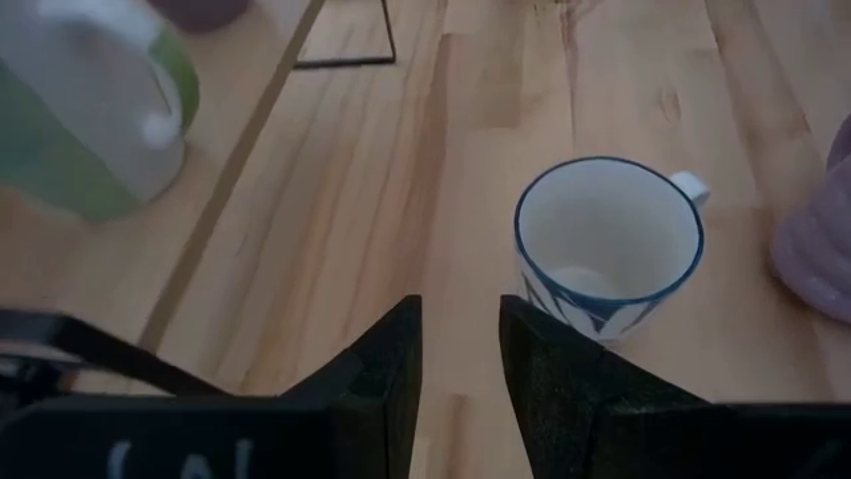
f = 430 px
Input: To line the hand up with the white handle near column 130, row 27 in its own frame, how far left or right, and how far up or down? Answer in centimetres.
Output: 10.8 cm left, 7.4 cm up
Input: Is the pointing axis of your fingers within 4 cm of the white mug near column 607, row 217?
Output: no
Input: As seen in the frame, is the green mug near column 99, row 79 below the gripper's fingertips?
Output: no
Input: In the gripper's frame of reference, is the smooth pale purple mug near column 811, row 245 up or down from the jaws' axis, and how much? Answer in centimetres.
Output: 3.0 cm down
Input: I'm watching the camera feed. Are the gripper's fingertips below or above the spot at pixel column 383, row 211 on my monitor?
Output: below
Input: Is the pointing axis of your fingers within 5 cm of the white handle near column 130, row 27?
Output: no
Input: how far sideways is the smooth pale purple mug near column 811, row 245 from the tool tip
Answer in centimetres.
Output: 21.2 cm right
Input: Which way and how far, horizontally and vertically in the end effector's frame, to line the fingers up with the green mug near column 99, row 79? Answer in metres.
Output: 0.131 m left, 0.059 m up
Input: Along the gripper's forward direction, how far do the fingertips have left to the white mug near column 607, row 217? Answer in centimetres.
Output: 14.0 cm
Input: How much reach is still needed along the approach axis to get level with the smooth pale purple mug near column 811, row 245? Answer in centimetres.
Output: 13.7 cm
